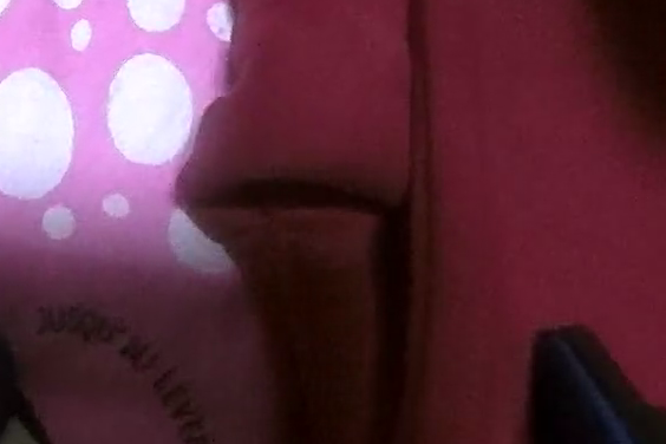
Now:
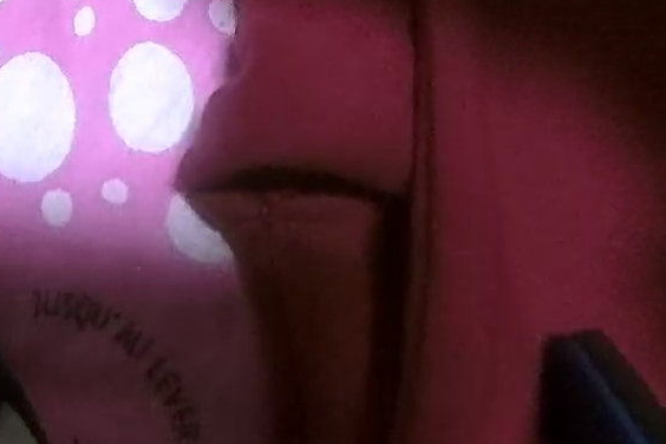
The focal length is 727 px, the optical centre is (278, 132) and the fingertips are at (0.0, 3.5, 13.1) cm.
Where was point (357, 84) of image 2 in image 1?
[355, 91]
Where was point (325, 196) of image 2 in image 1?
[326, 206]
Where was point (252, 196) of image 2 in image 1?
[252, 208]
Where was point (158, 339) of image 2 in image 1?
[164, 351]
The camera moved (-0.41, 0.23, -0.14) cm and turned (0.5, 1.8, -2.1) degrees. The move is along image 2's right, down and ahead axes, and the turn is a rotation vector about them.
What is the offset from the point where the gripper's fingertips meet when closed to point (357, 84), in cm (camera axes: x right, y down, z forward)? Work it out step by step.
In image 1: (355, 91)
Lens distortion: small
Corrected for the turn = (355, 91) rotated by (-0.5, -1.8, 2.1) degrees = (333, 100)
Parallax in x = 333 - 357 = -24 px
Pixels from centre = 333 - 278 = 55 px
Depth = (focal length · move right - pixels from centre · move ahead) / parallax = (727 · (-0.41) - 55 · (-0.14)) / (-24) = (-298.07 - (-7.7)) / (-24) = -290.37 / (-24) = 12.1 cm
Right of the camera = (x - centre x) · depth / focal length = (357 - 278) · 12.1 / 727 = 1.3 cm
Down from the camera = (y - centre y) · depth / focal length = (84 - 132) · 12.1 / 727 = -0.8 cm
From the fingertips = (right, down, depth) - fingertips = (1.3, -0.8, 12.1) - (0.0, 3.5, 13.1) = (1.3, -4.3, -1.0) cm
Is that point where the fingertips would close? no
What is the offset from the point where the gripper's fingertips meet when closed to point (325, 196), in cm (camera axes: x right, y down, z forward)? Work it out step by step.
In image 1: (326, 206)
Lens distortion: small
Corrected for the turn = (326, 206) rotated by (-0.5, -1.8, 2.1) degrees = (300, 214)
Parallax in x = 300 - 325 = -25 px
Pixels from centre = 300 - 278 = 22 px
Depth = (focal length · move right - pixels from centre · move ahead) / parallax = (727 · (-0.41) - 22 · (-0.14)) / (-25) = (-298.07 - (-3.08)) / (-25) = -294.99 / (-25) = 11.8 cm
Right of the camera = (x - centre x) · depth / focal length = (325 - 278) · 11.8 / 727 = 0.8 cm
Down from the camera = (y - centre y) · depth / focal length = (196 - 132) · 11.8 / 727 = 1.0 cm
From the fingertips = (right, down, depth) - fingertips = (0.8, 1.0, 11.8) - (0.0, 3.5, 13.1) = (0.8, -2.5, -1.3) cm
Is that point where the fingertips would close? no
